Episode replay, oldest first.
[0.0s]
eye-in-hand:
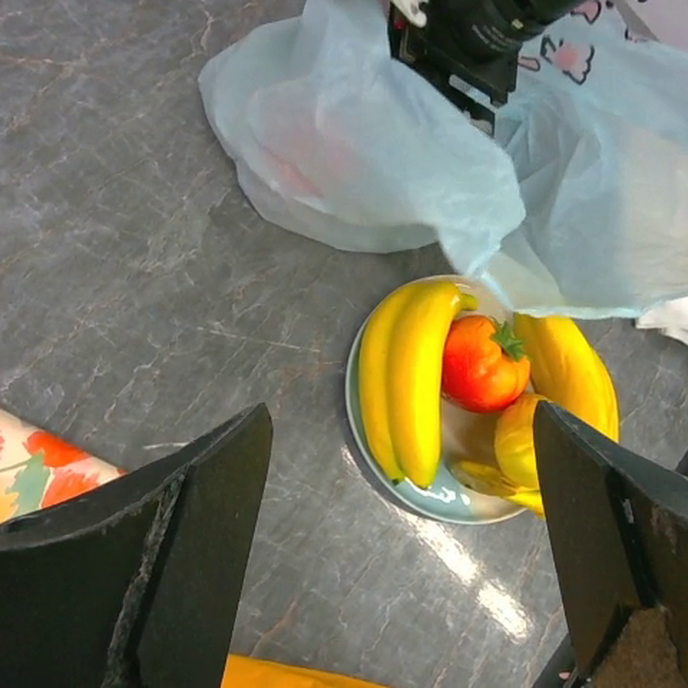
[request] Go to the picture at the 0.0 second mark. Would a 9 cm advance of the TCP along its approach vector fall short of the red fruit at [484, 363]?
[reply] yes
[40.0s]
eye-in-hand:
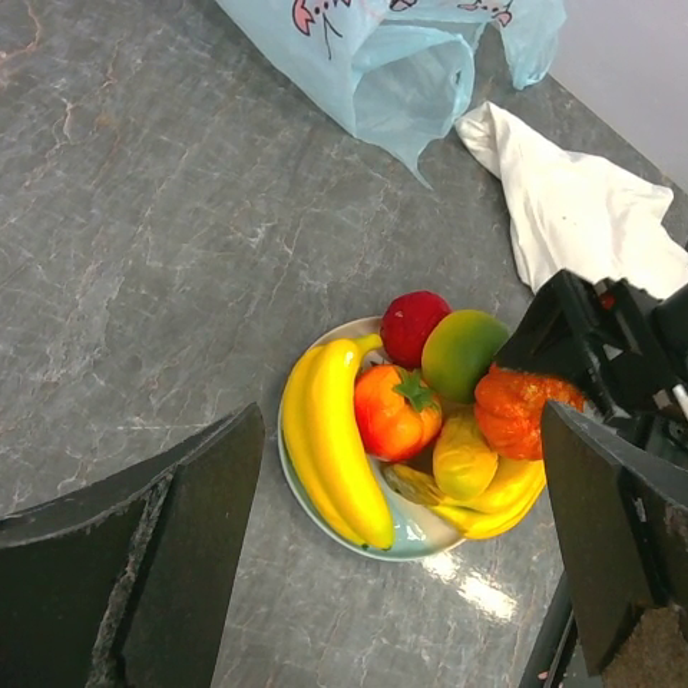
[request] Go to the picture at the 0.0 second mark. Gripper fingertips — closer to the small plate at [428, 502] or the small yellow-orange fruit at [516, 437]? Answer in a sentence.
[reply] The hand is nearer to either the small plate at [428, 502] or the small yellow-orange fruit at [516, 437], and that one is the small yellow-orange fruit.
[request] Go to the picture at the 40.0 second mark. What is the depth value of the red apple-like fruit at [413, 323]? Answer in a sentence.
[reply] Seen from the camera, the red apple-like fruit at [413, 323] lies at a depth of 45.2 cm.
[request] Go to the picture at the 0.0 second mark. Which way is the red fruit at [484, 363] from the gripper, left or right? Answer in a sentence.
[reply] Horizontally, the red fruit at [484, 363] is offset from the gripper to the right.
